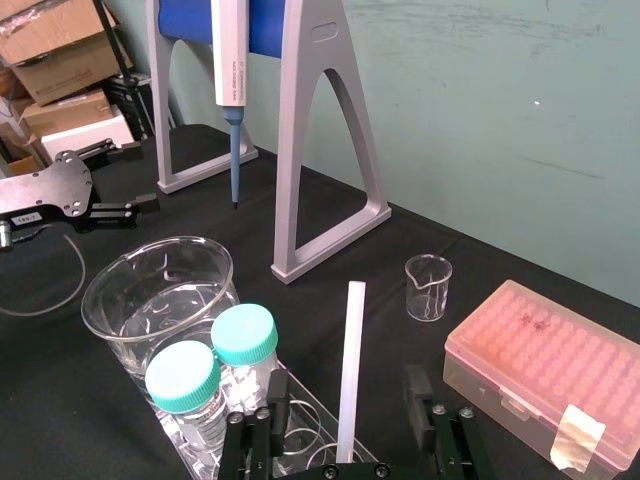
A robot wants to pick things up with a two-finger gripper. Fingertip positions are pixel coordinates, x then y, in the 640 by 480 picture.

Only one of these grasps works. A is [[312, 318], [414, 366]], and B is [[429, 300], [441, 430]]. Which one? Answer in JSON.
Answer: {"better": "A", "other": "misses"}

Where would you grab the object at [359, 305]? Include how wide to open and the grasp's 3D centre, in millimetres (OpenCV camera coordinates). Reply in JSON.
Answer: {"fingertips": [[324, 344], [389, 349]], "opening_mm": 29, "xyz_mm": [14, 44, 173]}

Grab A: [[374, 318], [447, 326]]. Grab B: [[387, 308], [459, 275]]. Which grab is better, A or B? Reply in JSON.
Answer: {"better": "B", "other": "slips"}

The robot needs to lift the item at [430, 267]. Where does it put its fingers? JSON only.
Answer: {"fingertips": [[392, 289], [460, 297]]}

